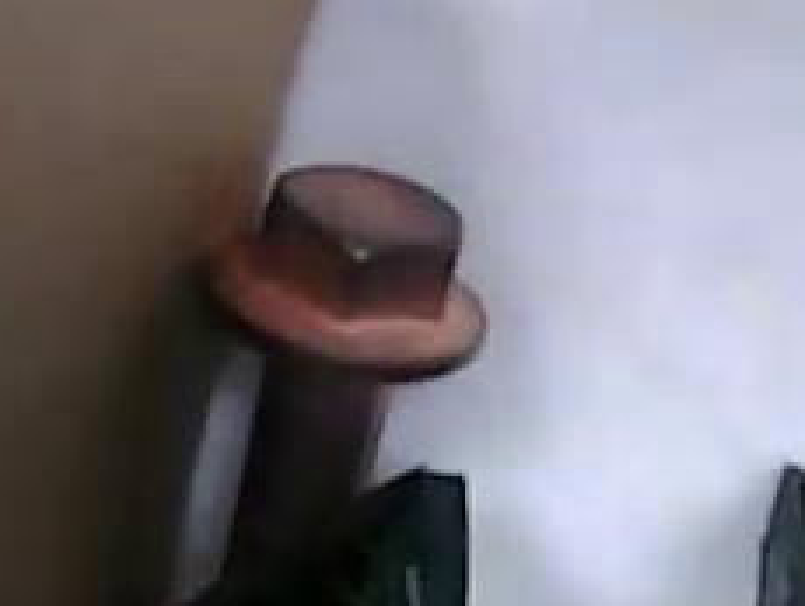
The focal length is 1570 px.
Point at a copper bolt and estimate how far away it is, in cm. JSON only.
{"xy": [330, 338], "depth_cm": 11.5}
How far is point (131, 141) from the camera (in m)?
0.103
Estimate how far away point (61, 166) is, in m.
0.096
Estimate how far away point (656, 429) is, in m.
0.128
